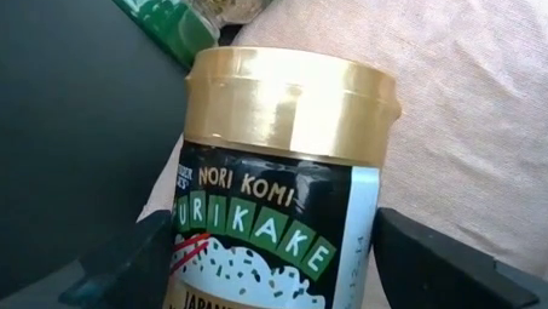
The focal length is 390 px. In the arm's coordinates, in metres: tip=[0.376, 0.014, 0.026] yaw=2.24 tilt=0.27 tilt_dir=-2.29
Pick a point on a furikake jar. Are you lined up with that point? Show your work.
Furikake jar: pixel (271, 234)
Spot straight below the gripper: (279, 227)
Gap right in the image ≈ -0.003 m
Gap up in the image ≈ 0.006 m
Image right, in the arm's axes = (cos(yaw), sin(yaw)) = (cos(2.24), sin(2.24)) = (-0.620, 0.784)
Image up, in the arm's axes = (-sin(yaw), cos(yaw)) = (-0.784, -0.620)
Move = gap right × image right + gap up × image up = -0.003 × (-0.620, 0.784) + 0.006 × (-0.784, -0.620) = (-0.003, -0.006) m
Target = tip + move = (0.376, 0.014) + (-0.003, -0.006) = (0.373, 0.008) m
Distance to move = √((-0.003)² + (-0.006)²) = 0.007 m
Lined up (within 0.02 m)? 0.007 < 0.02, so yes
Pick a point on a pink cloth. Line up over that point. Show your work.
Pink cloth: pixel (484, 101)
Spot straight below the gripper: (279, 227)
Gap right in the image ≈ 0.068 m
Gap up in the image ≈ 0.036 m
Image right, in the arm's axes = (cos(yaw), sin(yaw)) = (cos(2.24), sin(2.24)) = (-0.620, 0.784)
Image up, in the arm's axes = (-sin(yaw), cos(yaw)) = (-0.784, -0.620)
Move = gap right × image right + gap up × image up = 0.068 × (-0.620, 0.784) + 0.036 × (-0.784, -0.620) = (-0.070, 0.031) m
Target = tip + move = (0.376, 0.014) + (-0.070, 0.031) = (0.306, 0.045) m
Distance to move = √((-0.070)² + 0.031²) = 0.077 m
Lined up already (within 0.02 m)? 0.077 ≥ 0.02, so no
